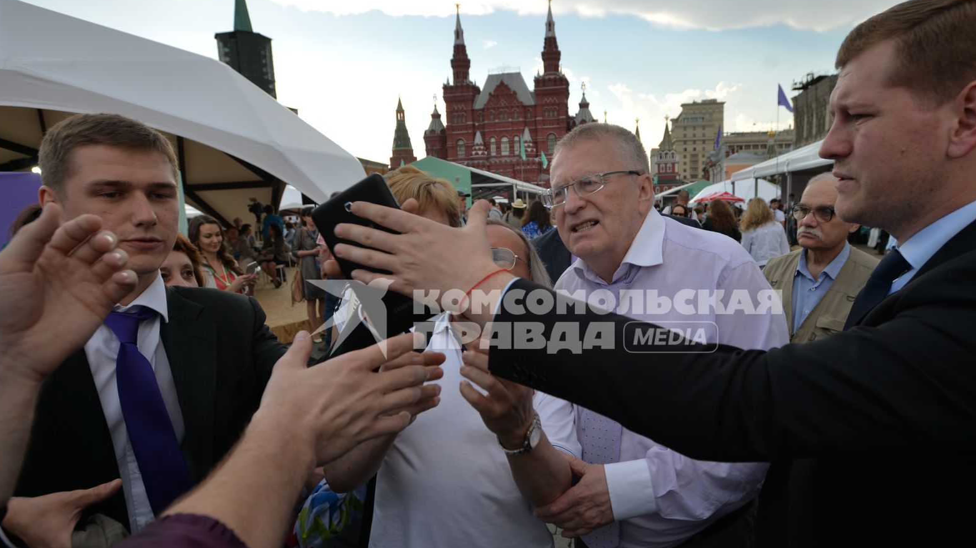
**Is the spot at [114, 278] further away from the camera than the purple necktie located at [148, 415]? True or false?**
False

**Is the spot at [910, 205] further away from the camera than the white dress shirt located at [113, 406]? True or false?**
False

**Is the spot at [578, 326] further away from the camera than the spot at [214, 417]? True or false?**
False

**How far is the light pink shirt located at [645, 464] from me, looking through this camera?**
0.966 m

